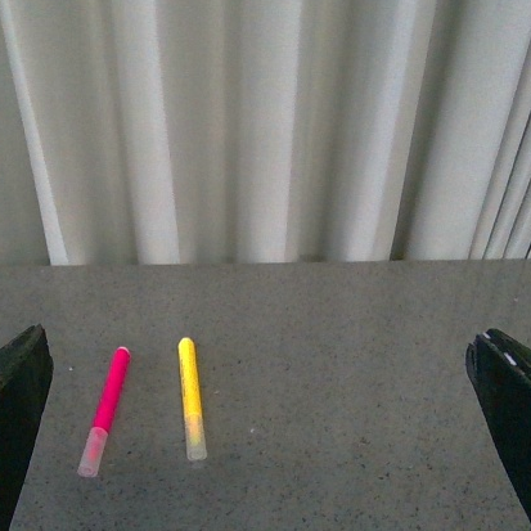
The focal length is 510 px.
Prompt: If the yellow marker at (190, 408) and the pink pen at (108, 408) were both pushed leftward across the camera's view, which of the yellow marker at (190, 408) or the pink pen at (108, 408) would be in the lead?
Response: the pink pen

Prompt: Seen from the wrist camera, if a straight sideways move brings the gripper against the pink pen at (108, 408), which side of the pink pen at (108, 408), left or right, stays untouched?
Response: left

